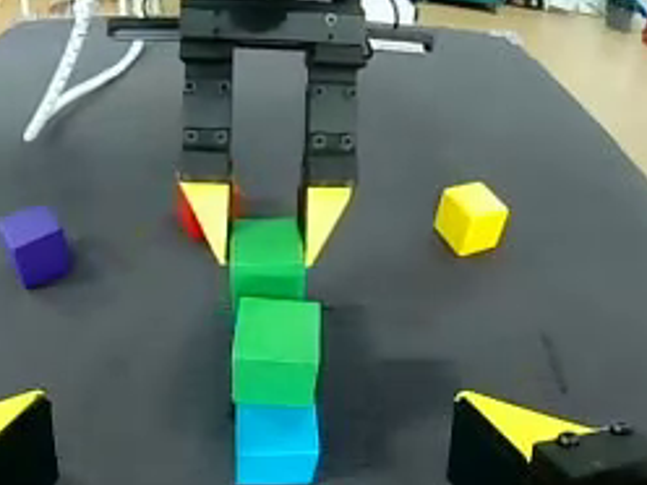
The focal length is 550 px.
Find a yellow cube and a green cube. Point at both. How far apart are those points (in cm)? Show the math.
Yellow cube: at (473, 215), depth ≈ 30.5 cm
Green cube: at (275, 342), depth ≈ 18.8 cm
Gap across the image ≈ 12.3 cm
Depth gap = 30.5 - 18.8 = 11.7 cm
Distance = √(gap across the image² + depth gap²) = √(12.3² + 11.7²) = 17.0 cm
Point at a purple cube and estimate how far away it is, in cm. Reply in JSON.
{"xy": [32, 233], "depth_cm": 27.3}
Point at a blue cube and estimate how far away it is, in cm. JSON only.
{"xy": [275, 434], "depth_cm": 19.0}
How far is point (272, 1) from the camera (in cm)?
21.0
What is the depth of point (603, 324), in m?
0.272
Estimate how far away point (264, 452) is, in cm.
18.5
